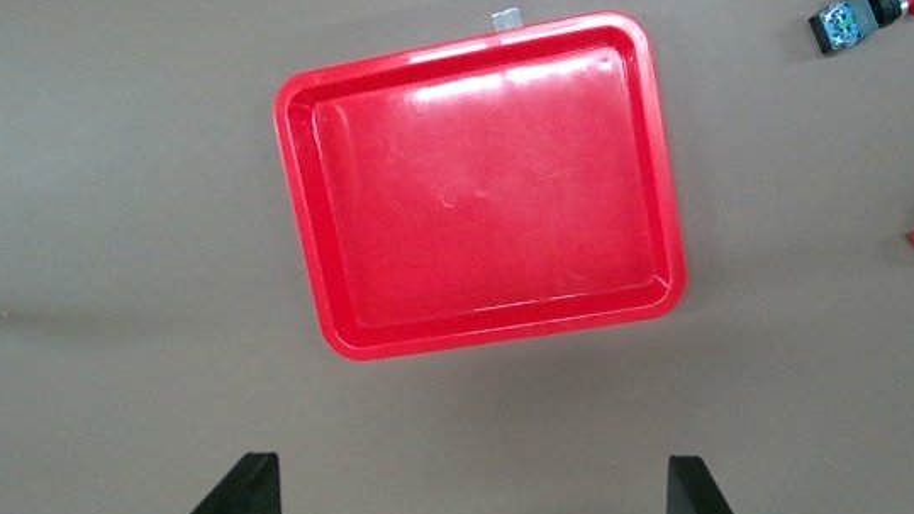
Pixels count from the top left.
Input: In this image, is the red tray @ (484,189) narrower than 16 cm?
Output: No.
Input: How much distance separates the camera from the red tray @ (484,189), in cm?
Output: 59.4 cm.
